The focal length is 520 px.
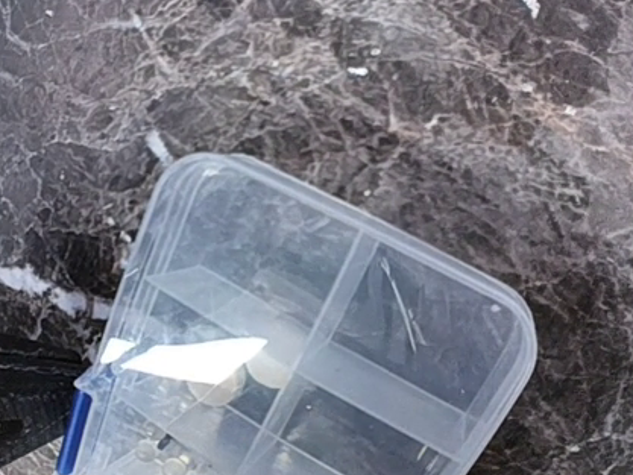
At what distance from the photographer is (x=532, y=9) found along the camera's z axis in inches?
3.34

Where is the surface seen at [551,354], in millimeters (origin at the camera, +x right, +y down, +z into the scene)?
(44, 21, 88)

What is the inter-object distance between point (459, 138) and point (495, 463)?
0.062 metres

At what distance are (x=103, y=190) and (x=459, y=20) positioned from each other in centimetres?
8.5

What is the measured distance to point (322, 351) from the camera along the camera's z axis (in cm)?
9.5

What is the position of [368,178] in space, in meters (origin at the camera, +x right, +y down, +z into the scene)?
(0.010, -0.011, 0.096)

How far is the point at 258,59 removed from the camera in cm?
10.1

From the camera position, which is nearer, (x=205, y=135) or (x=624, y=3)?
(x=624, y=3)

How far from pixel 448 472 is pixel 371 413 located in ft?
0.062

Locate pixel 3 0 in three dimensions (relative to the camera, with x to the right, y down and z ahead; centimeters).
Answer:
(-9.0, -7.1, 12.3)

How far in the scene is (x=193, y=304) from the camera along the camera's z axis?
104 mm

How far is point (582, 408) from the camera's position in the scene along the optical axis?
0.086m

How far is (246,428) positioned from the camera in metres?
0.101

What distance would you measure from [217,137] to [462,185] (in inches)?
1.95

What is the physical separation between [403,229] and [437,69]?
0.100 ft

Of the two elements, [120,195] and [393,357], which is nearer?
[393,357]

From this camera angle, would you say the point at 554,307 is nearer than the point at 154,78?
Yes

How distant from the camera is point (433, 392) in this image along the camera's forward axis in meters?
0.089

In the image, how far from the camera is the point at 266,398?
0.099 meters

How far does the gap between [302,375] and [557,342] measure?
0.158 ft

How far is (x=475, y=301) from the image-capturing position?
0.089 metres
